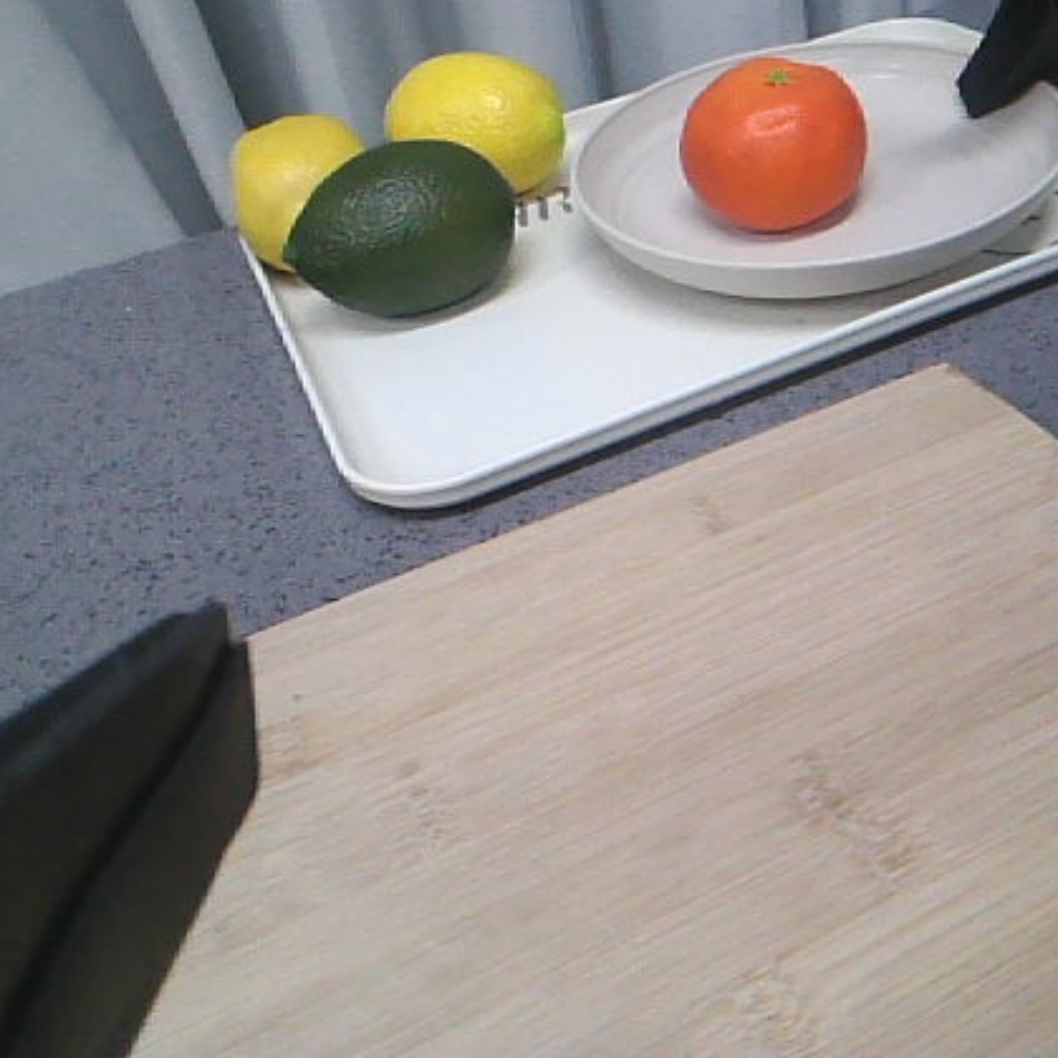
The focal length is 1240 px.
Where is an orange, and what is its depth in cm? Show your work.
Pixel: (776, 135)
Endpoints: (680, 143), (864, 143)
Size in pixels = 864 - 680 = 184 px
True size ≈ 7.2 cm
Depth = focal length * true size / size in pixels = 1240 * 7.2 / 184 = 48.5 cm
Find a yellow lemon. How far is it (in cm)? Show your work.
Pixel: (483, 99)
Endpoints: (403, 78), (564, 145)
Size in pixels = sqrt((564 - 403)^2 + (145 - 78)^2) = 174 px
True size ≈ 7.6 cm
Depth = focal length * true size / size in pixels = 1240 * 7.6 / 174 = 54.2 cm
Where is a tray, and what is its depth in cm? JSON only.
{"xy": [579, 352], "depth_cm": 44.7}
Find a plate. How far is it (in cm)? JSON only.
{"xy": [950, 180], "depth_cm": 51.8}
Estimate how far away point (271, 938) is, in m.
0.25
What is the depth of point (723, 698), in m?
0.29
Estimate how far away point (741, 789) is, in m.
0.27
